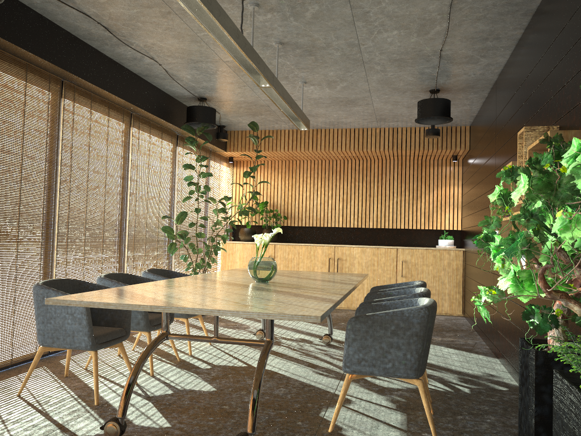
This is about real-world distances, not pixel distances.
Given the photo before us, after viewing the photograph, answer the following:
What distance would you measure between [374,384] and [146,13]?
4.18 metres

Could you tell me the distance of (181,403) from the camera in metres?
4.09

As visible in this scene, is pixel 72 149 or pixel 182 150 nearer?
pixel 72 149

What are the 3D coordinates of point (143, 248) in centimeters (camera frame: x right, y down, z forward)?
(-218, 45, 747)

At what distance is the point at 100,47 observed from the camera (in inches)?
228

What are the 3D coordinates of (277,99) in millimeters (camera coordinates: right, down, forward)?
(-146, -1300, 5527)

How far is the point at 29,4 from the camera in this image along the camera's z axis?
475cm

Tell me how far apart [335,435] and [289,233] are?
769cm

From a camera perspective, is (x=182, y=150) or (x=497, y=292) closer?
(x=497, y=292)

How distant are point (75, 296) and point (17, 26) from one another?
282cm

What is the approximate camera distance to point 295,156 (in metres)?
10.6

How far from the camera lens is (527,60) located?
4832 millimetres

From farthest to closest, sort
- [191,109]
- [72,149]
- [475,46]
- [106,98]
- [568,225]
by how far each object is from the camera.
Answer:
[191,109]
[106,98]
[72,149]
[475,46]
[568,225]

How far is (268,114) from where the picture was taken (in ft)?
28.6

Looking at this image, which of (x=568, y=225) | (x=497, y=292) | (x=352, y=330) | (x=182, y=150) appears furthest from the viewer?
(x=182, y=150)

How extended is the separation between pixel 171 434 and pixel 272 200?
25.6 ft

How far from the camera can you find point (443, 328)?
807 cm

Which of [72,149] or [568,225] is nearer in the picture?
[568,225]

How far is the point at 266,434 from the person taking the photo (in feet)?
11.5

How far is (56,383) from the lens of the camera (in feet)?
14.9

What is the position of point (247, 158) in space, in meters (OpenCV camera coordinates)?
(-0.92, -1.28, 10.85)

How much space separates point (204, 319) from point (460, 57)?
5.42 metres

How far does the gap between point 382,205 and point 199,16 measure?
24.7 feet
